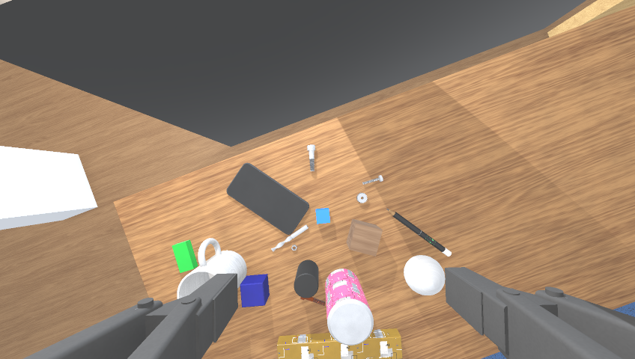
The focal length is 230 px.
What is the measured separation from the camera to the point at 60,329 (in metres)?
1.32

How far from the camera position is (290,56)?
0.65 meters

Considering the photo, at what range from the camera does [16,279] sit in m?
1.32

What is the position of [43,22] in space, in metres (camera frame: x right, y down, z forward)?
(-0.397, -0.227, 0.336)

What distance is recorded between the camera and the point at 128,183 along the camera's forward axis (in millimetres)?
1323

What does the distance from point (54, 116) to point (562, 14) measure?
2805 mm

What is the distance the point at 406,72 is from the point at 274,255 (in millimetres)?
1131

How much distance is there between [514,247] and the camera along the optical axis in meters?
0.45

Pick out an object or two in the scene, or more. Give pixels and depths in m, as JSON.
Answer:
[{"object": "cylinder", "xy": [307, 279], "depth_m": 0.381}, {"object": "bolt", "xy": [311, 156], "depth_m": 0.437}, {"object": "can", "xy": [347, 308], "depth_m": 0.326}, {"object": "block", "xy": [323, 215], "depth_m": 0.424}, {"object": "gear", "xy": [363, 199], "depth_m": 0.439}]

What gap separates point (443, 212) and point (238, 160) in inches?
16.13

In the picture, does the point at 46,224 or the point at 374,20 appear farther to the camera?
the point at 46,224

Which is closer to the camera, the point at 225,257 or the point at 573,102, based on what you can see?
the point at 225,257

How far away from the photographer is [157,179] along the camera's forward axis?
1322mm

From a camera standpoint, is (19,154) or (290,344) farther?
(19,154)

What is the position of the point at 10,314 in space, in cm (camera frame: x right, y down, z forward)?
(-175.6, 77.2, 132.5)

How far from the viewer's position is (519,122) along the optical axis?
1.467 feet

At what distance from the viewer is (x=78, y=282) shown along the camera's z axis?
1.32 m

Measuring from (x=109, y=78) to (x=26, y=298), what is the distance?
1.74 m
